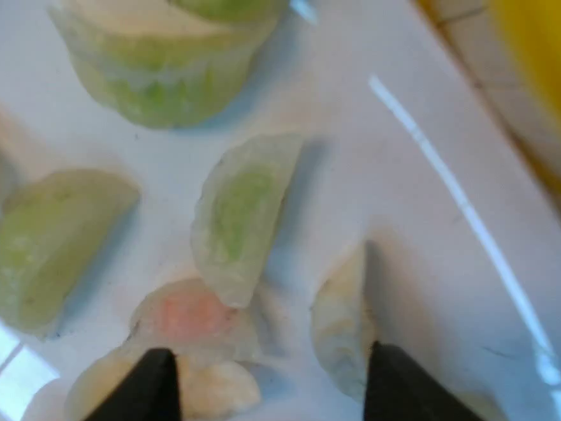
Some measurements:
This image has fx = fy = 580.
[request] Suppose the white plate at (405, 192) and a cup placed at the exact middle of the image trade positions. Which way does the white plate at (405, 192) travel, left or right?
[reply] left
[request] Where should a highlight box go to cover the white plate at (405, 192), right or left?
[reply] right
